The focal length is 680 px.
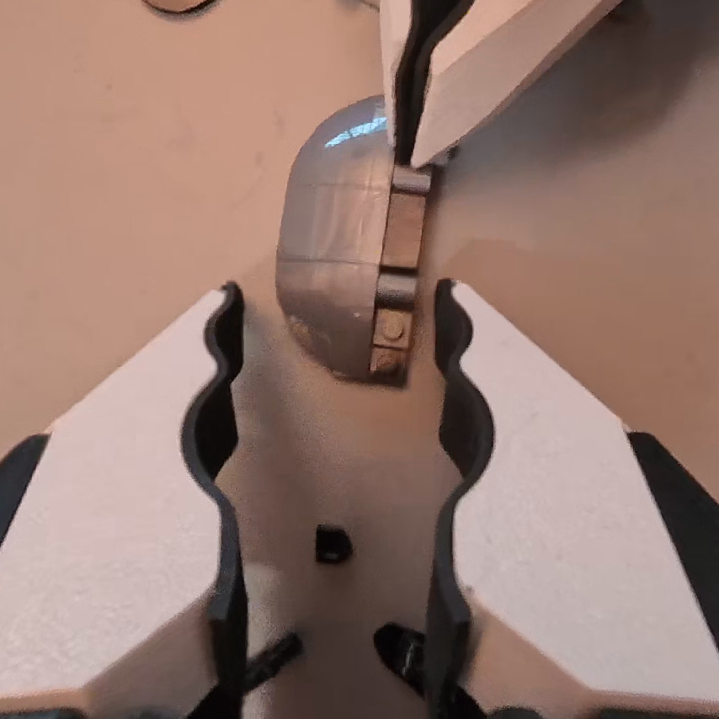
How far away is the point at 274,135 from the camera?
0.16 m

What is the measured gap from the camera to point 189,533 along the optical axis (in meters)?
0.08

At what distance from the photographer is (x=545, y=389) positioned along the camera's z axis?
0.335 feet

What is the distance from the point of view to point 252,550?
0.15 metres

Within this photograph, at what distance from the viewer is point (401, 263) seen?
0.475 ft

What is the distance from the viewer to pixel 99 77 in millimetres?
164

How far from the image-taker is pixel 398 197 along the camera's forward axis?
0.14m

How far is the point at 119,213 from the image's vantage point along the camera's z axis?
0.530ft
